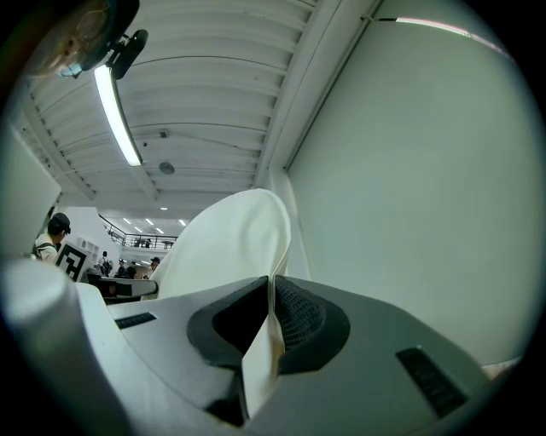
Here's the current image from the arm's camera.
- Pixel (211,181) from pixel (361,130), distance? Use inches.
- ~81.2 inches.
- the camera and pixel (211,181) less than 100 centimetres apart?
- No.
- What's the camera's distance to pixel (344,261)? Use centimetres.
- ~70.4 centimetres.
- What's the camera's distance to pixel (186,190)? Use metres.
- ~2.019 metres.
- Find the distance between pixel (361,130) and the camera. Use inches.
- ~22.0 inches.
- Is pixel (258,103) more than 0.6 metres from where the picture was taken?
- Yes.
